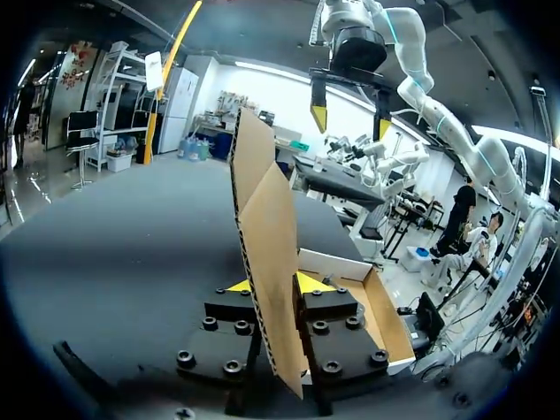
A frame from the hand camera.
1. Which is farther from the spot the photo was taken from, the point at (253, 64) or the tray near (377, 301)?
The point at (253, 64)
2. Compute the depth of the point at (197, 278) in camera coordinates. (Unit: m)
About 0.21 meters
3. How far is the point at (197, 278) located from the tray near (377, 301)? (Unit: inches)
About 10 inches
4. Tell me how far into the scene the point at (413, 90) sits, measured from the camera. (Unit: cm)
About 40 centimeters
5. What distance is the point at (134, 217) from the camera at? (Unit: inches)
About 10 inches
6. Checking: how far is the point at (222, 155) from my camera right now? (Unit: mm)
About 4210 millimeters
